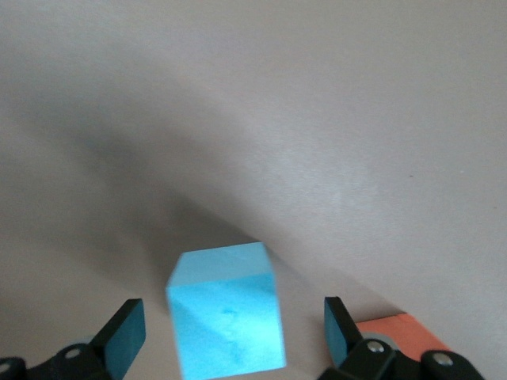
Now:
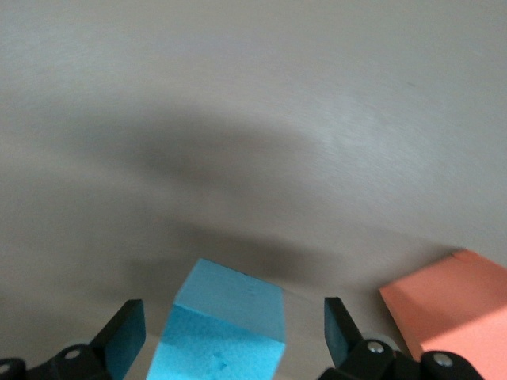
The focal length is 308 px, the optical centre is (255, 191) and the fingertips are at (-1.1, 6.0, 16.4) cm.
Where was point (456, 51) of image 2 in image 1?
[449, 164]
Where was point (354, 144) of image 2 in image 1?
[356, 207]
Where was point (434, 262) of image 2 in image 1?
[383, 318]
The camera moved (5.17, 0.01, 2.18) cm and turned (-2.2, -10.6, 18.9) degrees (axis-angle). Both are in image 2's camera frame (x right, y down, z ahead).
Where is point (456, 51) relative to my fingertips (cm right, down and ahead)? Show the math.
Same point in image 1: (449, 164)
Lens distortion: small
Corrected for the turn = (449, 164) rotated by (2.2, 10.6, -18.9) degrees = (516, 66)
Disparity in x = 516 - 456 = 60 px
Pixels from centre = 516 - 255 = 261 px
Depth = (focal length × move right - pixels from centre × move ahead) / disparity = (308 × 5.17 - 261 × 2.18) / 60 = (1592.36 - 568.98) / 60 = 1023.38 / 60 = 17.1 cm
Right of the camera ≈ 11.4 cm
Down from the camera ≈ -7.9 cm
Offset = (right, down, depth) - fingertips = (11.4, -7.9, 17.1) - (-1.1, 6.0, 16.4) = (12.5, -13.9, 0.7) cm
Between the fingers? no
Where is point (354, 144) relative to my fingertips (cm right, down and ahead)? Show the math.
Same point in image 1: (356, 207)
Lens distortion: small
Corrected for the turn = (356, 207) rotated by (2.2, 10.6, -18.9) degrees = (421, 150)
Disparity in x = 421 - 354 = 67 px
Pixels from centre = 421 - 255 = 166 px
Depth = (focal length × move right - pixels from centre × move ahead) / disparity = (308 × 5.17 - 166 × 2.18) / 67 = (1592.36 - 361.88) / 67 = 1230.48 / 67 = 18.4 cm
Right of the camera = (x - centre x) × depth / focal length = (354 - 255) × 18.4 / 308 = 5.9 cm
Down from the camera = (y - centre y) × depth / focal length = (144 - 191) × 18.4 / 308 = -2.8 cm
Offset = (right, down, depth) - fingertips = (5.9, -2.8, 18.4) - (-1.1, 6.0, 16.4) = (7.0, -8.8, 2.0) cm
Between the fingers? no
